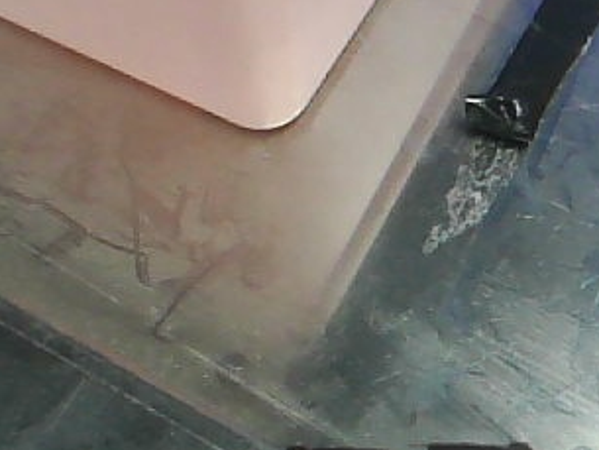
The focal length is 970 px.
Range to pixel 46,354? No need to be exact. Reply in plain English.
The camera is 22 centimetres from pixel 46,354.
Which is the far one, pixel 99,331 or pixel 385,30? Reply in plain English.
That would be pixel 385,30.
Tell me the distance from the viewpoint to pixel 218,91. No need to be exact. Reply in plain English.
Estimated at 24 centimetres.
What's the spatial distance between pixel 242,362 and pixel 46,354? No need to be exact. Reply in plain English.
Close to 4 centimetres.
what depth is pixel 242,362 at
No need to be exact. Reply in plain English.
It's roughly 22 centimetres from the lens.
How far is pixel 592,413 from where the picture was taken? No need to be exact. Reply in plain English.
Roughly 21 centimetres.
